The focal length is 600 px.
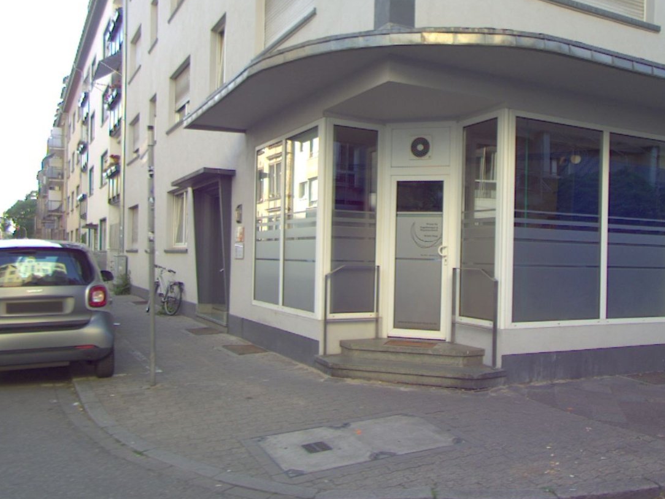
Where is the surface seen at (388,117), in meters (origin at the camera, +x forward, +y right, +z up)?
(7.80, 0.73, 1.63)

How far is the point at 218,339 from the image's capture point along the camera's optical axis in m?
9.59

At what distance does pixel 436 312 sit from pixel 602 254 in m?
2.20

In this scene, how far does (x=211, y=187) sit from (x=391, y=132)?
5.31 m

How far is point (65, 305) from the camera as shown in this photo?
21.9ft

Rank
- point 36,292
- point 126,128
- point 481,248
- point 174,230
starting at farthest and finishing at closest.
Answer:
1. point 126,128
2. point 174,230
3. point 481,248
4. point 36,292

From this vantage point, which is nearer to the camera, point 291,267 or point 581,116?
point 581,116

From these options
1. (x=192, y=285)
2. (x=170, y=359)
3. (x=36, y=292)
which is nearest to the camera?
(x=36, y=292)

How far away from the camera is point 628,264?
7.89m

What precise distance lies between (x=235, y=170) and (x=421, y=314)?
4.33 metres

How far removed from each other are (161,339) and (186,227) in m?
4.09

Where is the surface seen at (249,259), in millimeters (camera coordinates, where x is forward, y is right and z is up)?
(9582, -1312, -148)

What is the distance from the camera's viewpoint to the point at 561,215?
7.42 m

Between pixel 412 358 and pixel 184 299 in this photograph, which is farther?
pixel 184 299

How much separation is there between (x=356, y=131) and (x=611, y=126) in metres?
3.47

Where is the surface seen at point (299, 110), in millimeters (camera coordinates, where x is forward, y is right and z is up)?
(7879, -421, 1734)

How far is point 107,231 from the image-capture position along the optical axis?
84.2 ft

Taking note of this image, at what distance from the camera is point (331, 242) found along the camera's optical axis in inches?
299

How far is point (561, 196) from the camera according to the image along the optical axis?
7401 millimetres

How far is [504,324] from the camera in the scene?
22.3ft

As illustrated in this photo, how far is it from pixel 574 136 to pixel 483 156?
143cm

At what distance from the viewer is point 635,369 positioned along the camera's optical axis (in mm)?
7660
